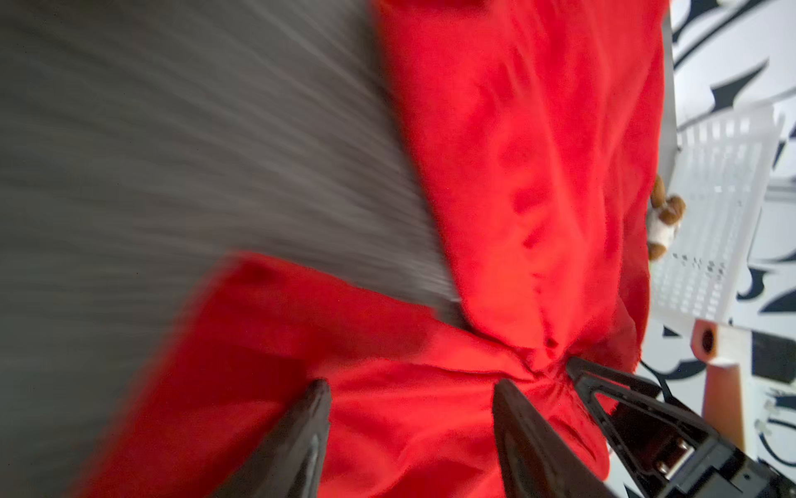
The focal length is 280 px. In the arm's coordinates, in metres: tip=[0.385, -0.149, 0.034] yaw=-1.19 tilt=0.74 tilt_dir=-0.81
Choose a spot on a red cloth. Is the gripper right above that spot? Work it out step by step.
Red cloth: at (537, 191)
Spot straight below the gripper: (370, 372)
Error right in the image ≈ 0.069 m
Error up in the image ≈ 0.064 m
Image right, in the arm's axes = (cos(yaw), sin(yaw)) = (cos(-1.19), sin(-1.19)) = (0.372, -0.928)
Image up, in the arm's axes = (-sin(yaw), cos(yaw)) = (0.928, 0.372)
Move = error right × image right + error up × image up = 0.069 × (0.372, -0.928) + 0.064 × (0.928, 0.372) = (0.085, -0.040) m
Target = tip + move = (0.385, -0.149) + (0.085, -0.040) = (0.470, -0.189) m
Distance to move = √(0.085² + (-0.040)²) = 0.094 m
Lined up (within 0.02 m)? 0.094 ≥ 0.02, so no
